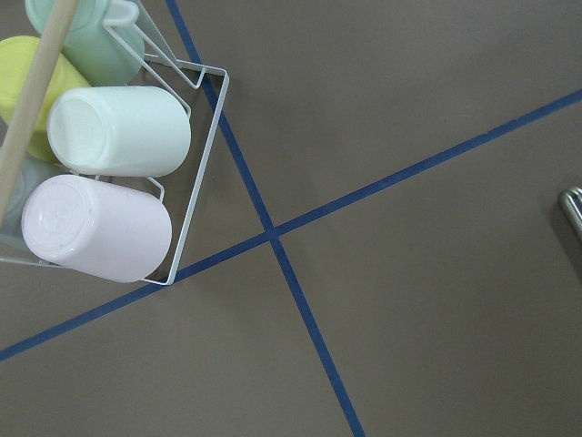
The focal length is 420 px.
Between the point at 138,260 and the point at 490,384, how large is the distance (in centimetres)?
32.3

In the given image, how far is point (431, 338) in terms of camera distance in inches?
15.41

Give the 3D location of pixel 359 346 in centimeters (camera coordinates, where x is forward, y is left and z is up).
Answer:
(39.6, -6.4, -11.7)

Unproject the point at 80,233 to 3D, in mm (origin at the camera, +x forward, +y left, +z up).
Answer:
(265, 132, -8)

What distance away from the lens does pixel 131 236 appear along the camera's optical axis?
29.7cm

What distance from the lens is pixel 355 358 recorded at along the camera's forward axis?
0.39 metres

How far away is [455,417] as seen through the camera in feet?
1.25

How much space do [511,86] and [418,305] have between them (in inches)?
9.33

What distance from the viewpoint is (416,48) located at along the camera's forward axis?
43.6cm

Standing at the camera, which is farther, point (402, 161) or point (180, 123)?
point (402, 161)

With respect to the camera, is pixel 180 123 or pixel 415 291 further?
pixel 415 291

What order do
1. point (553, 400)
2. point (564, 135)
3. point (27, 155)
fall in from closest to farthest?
point (27, 155), point (553, 400), point (564, 135)

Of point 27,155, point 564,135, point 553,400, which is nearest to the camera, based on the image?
point 27,155

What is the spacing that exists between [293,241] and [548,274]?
0.24 metres

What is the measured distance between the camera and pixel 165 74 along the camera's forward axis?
45.4cm

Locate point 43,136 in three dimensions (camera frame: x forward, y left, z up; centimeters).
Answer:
(31.0, 18.3, 6.2)

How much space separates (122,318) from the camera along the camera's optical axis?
41.8 cm

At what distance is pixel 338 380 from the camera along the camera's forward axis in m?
0.39

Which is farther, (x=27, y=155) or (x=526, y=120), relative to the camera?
(x=526, y=120)

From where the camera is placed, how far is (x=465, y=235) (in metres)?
0.40

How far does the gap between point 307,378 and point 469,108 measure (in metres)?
0.31

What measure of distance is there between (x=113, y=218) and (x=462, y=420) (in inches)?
13.40

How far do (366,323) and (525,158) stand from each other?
22.2 centimetres
